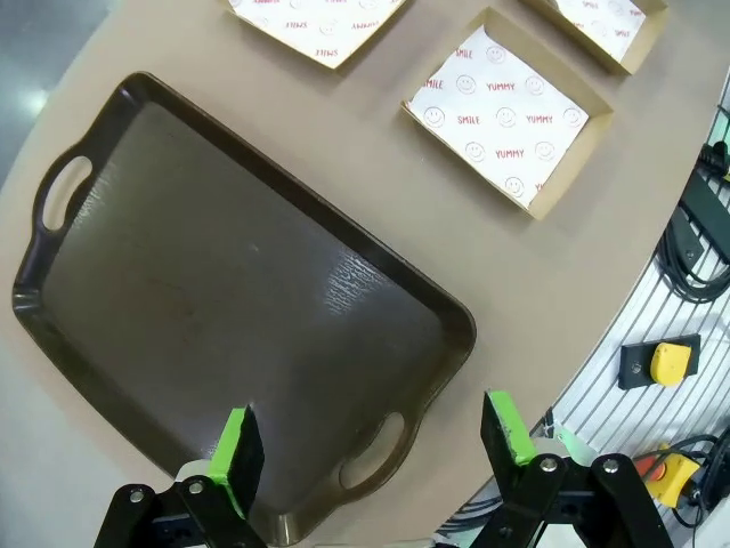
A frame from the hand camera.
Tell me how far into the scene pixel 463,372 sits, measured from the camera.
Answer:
13.3 in.
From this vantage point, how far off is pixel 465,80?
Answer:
12.6 in.
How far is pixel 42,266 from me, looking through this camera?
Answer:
13.3 in.
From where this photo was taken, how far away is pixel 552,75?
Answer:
12.4 in.
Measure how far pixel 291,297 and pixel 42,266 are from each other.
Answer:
10.9 in.
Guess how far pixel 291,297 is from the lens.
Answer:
13.1 in.
